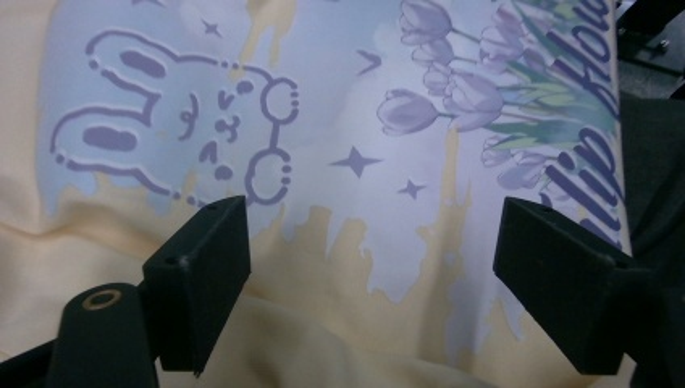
1. Which one's further back, the spot at pixel x=579, y=134 or the spot at pixel x=16, y=173? Reply in plain English.
I think the spot at pixel x=579, y=134.
2. Depth reading at the spot at pixel x=432, y=243? Round it. Reply in plain English.
I'd estimate 0.12 m.
3. How do the spot at pixel x=575, y=233 and the spot at pixel x=144, y=76 compare, which is closer to the camera? Reply in plain English.
It looks like the spot at pixel x=575, y=233 is nearer.
4. What is the Euclidean distance between the spot at pixel x=575, y=233 and the spot at pixel x=144, y=76? Round it. Reply in plain English.
Roughly 0.15 m in a straight line.
5. Any idea how far the spot at pixel x=37, y=141 is from the spot at pixel x=579, y=134? Round it. Reply in plain English.
I get 0.20 m.
